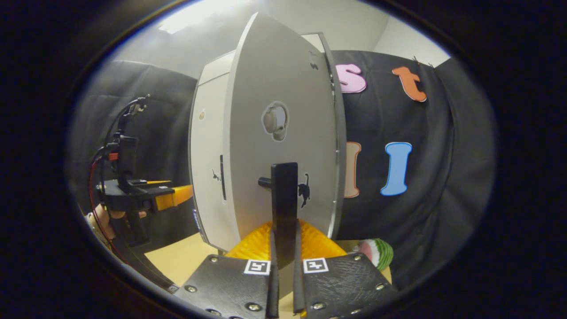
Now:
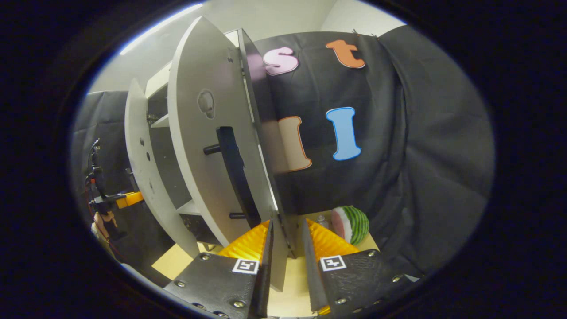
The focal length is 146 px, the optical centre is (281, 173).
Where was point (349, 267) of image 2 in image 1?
on the gripper
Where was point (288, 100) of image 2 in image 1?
[351, 123]
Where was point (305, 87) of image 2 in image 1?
[370, 113]
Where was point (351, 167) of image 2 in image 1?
[393, 203]
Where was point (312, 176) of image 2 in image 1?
[356, 206]
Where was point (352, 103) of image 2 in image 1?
[411, 138]
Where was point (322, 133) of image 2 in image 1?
[378, 165]
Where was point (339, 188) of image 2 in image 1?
[376, 222]
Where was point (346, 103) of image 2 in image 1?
[405, 138]
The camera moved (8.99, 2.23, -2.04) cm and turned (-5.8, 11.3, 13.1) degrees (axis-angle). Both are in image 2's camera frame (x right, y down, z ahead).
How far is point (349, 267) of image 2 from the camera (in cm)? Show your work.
Same point in image 1: it moves with the camera, so can't triangulate
Estimated depth ≈ 5.7 cm
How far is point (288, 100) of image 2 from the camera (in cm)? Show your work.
Same point in image 1: (351, 123)
Lens distortion: too large to triangulate
Estimated depth ≈ 53.4 cm
